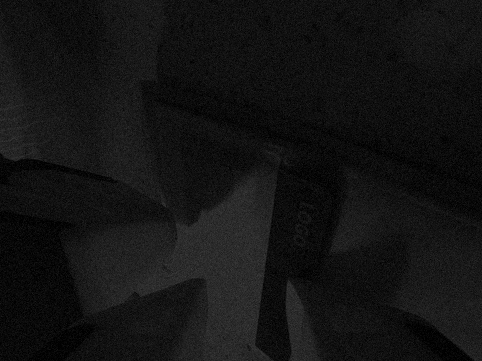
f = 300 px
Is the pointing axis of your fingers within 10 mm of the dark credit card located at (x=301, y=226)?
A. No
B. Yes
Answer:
A
